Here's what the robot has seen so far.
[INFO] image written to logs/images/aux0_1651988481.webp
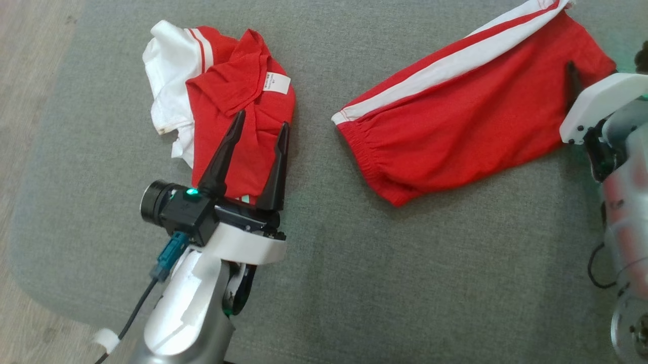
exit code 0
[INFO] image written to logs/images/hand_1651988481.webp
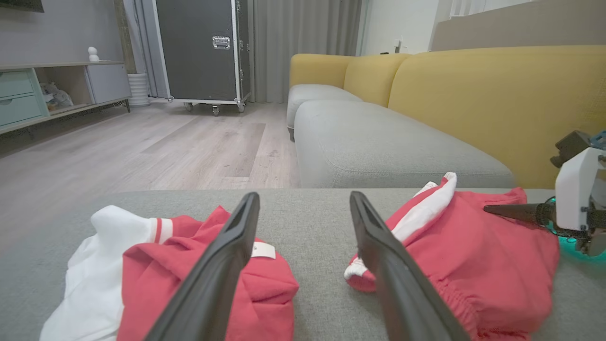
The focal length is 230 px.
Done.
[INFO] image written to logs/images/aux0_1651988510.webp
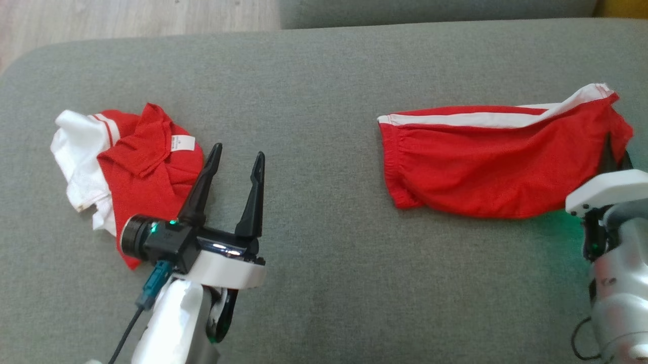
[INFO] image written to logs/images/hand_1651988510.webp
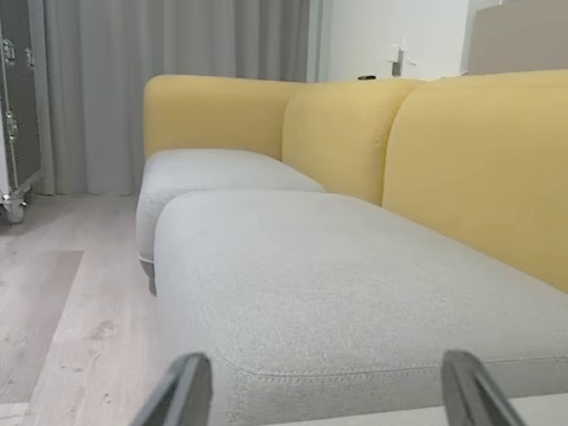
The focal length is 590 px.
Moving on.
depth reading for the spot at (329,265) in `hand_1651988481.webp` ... 0.23 m.
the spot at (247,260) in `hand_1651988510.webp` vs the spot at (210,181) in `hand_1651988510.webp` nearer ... The spot at (247,260) in `hand_1651988510.webp`.
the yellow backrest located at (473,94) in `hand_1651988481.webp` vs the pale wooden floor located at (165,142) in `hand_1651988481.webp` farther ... The pale wooden floor.
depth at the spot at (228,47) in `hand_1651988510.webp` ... 3.56 m.
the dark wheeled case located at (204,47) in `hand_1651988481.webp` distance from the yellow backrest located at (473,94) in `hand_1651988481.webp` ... 2.21 m.
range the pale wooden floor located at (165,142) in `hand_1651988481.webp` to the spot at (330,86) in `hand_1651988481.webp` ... 1.57 m.
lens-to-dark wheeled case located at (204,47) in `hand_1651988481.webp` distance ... 2.12 m.
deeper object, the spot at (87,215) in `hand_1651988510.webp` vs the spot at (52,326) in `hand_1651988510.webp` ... The spot at (87,215) in `hand_1651988510.webp`.
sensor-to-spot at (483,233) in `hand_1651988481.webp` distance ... 0.20 m.
